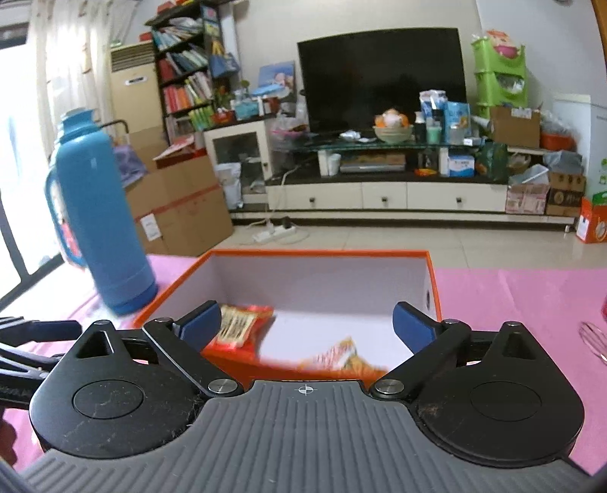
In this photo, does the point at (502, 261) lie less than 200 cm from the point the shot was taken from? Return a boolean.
true
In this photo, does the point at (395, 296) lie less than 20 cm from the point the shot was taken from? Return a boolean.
false
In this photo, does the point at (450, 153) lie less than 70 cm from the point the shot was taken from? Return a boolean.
false
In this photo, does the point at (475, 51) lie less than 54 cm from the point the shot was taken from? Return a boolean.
false
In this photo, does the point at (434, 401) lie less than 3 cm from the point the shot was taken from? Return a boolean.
false
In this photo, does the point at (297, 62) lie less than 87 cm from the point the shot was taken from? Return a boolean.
false
